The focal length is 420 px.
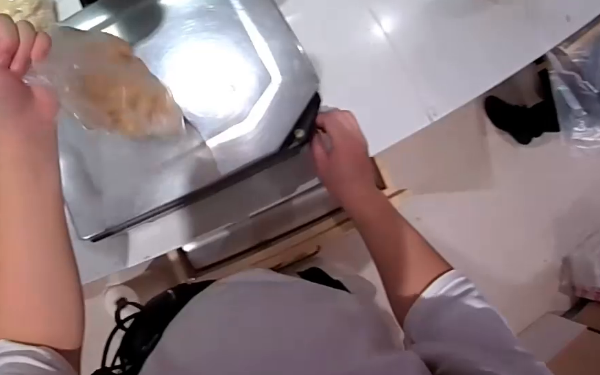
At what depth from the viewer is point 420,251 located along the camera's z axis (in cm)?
49.6

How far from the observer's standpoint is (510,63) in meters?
0.684

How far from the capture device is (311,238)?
2.439 feet

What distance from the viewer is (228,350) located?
1.200 ft

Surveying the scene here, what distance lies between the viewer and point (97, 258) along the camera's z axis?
24.47 inches

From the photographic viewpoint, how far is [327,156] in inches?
20.91

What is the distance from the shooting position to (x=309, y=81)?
50.9 cm

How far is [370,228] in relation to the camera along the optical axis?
512 millimetres

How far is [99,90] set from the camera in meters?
0.379
